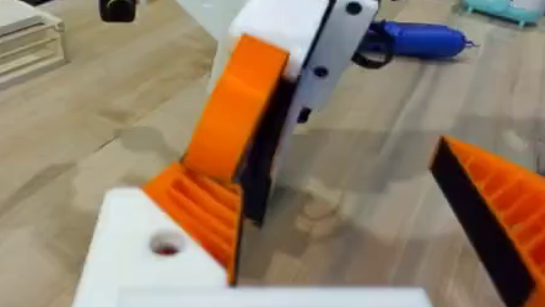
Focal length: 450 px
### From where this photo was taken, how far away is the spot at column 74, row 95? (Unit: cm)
Approx. 48 cm.

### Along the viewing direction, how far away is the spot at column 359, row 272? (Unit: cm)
Approx. 35 cm.

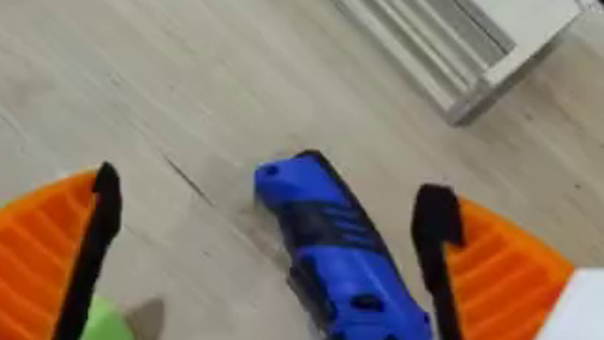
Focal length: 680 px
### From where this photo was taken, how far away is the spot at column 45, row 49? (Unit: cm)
Approx. 39 cm.

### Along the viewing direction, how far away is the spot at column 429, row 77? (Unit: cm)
Approx. 44 cm.

